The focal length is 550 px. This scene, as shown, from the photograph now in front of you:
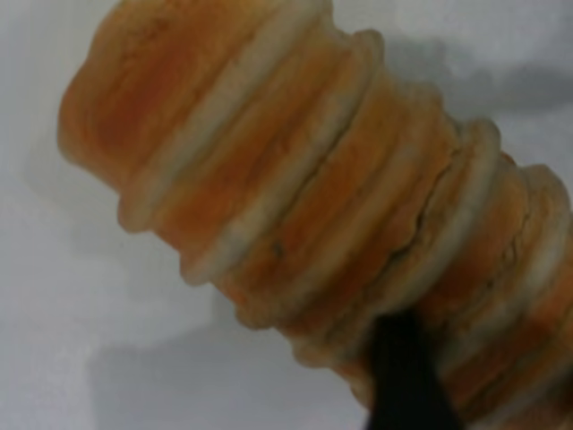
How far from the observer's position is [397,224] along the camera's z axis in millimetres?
104

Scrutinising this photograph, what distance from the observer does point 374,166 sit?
0.336ft

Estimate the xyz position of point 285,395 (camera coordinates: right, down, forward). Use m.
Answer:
(-0.002, 0.055, 0.172)

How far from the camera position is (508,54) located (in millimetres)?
158

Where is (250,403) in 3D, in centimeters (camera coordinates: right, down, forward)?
(-1.3, 5.7, 17.2)

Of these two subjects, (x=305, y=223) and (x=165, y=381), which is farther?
(x=165, y=381)

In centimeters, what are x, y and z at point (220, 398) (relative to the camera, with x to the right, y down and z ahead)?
(-2.2, 5.5, 17.1)

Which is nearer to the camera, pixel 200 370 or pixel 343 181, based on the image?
pixel 343 181

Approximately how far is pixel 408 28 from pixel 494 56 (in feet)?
0.086

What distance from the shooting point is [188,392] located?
170mm

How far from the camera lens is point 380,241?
0.342 feet

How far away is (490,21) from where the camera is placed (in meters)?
0.156

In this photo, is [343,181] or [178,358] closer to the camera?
[343,181]

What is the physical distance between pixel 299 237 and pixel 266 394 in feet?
0.278

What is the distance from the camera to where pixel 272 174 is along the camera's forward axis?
0.101 metres

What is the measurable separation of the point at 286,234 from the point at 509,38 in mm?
98

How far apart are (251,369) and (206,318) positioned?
22 mm

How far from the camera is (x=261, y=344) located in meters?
0.169

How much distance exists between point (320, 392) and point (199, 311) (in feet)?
0.153

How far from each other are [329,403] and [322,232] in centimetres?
9.0

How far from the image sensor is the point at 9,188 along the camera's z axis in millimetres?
154
